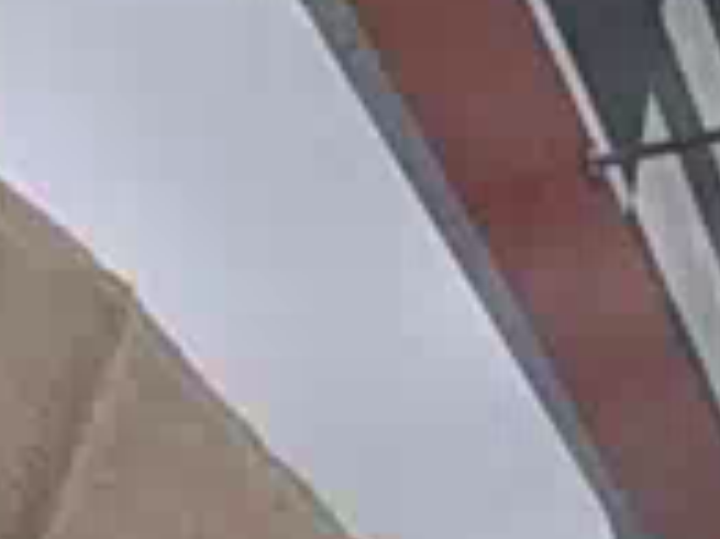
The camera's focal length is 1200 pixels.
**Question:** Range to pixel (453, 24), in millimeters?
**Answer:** 2982 mm

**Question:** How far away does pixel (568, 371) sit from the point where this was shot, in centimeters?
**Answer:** 329.3 cm

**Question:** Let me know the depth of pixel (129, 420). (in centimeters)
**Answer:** 41.3 cm

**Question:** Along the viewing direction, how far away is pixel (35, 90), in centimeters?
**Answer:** 41.4 cm

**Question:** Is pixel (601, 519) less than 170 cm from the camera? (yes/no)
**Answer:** yes

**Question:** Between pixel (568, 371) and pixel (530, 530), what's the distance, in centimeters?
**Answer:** 259.3 cm

